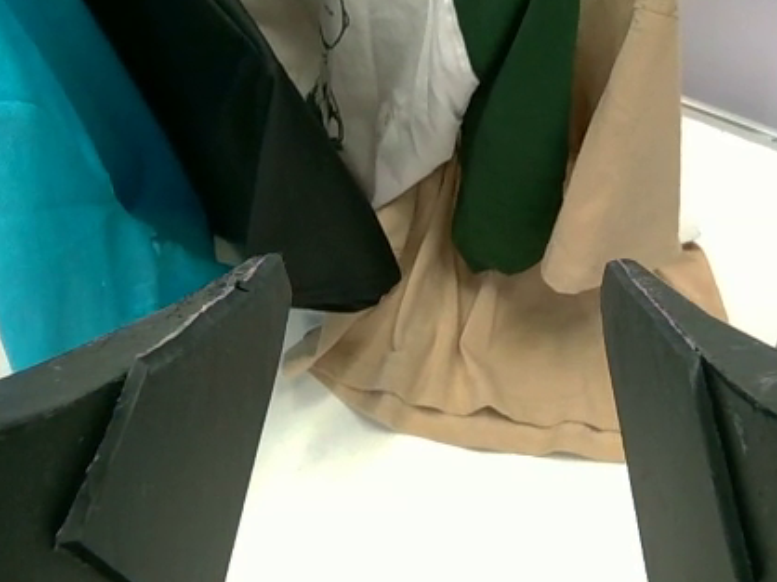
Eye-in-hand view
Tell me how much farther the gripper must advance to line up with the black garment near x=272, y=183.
around 5.9 in

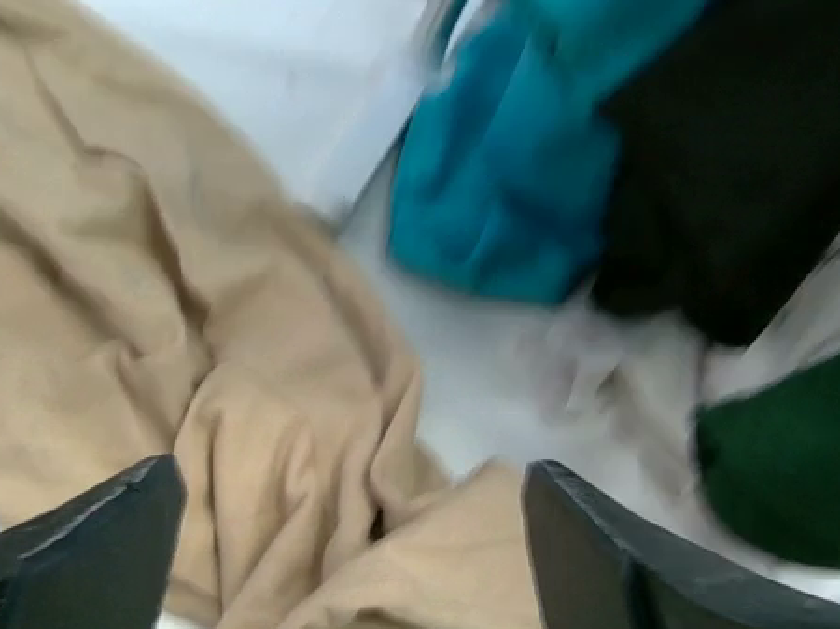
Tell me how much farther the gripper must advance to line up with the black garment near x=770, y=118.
around 5.4 in

